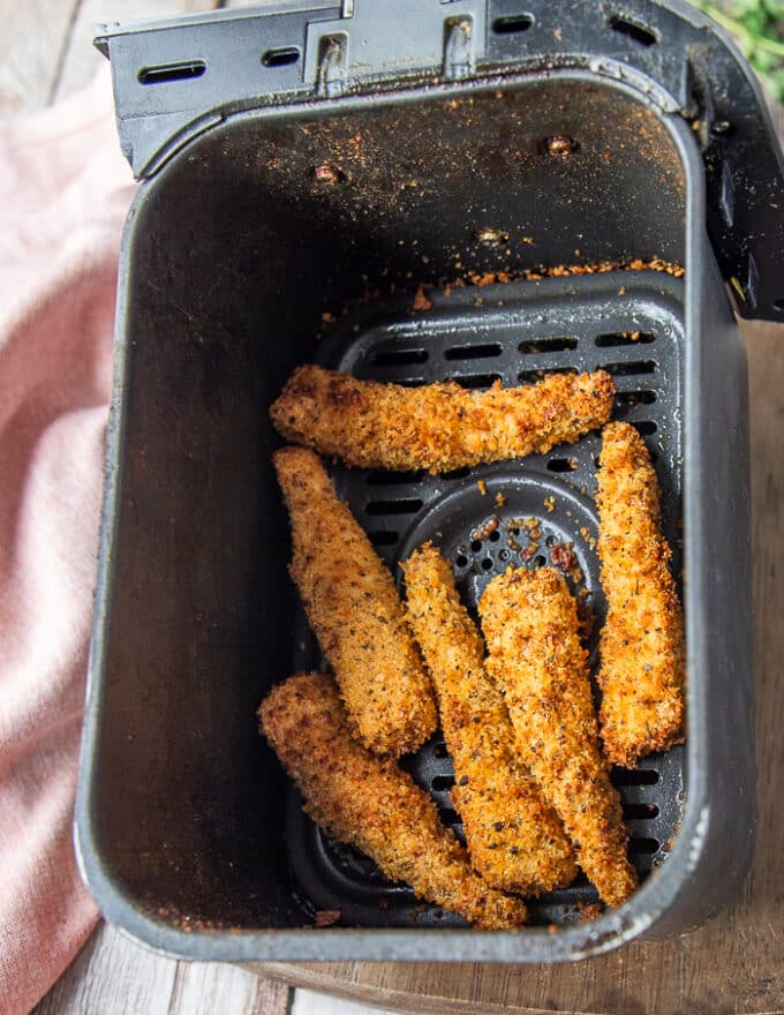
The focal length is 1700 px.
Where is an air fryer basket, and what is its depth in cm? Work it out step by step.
Pixel: (509, 497)
Edges: (435, 922), (550, 280)
Span in pixels = sqrt((550 - 435)^2 + (922 - 280)^2) = 652 px
Actual span ≈ 21.4 cm
Distance = focal length * actual span / span in pixels = 1700 * 21.4 / 652 = 55.8 cm
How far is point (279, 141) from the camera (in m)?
0.510
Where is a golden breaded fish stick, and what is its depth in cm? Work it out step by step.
Pixel: (635, 606)
Edges: (626, 423), (645, 753)
Span in pixels = sqrt((645 - 626)^2 + (753 - 423)^2) = 331 px
Actual span ≈ 10.1 cm
Distance = focal length * actual span / span in pixels = 1700 * 10.1 / 331 = 51.9 cm
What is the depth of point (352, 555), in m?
0.550
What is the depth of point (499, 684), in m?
0.537
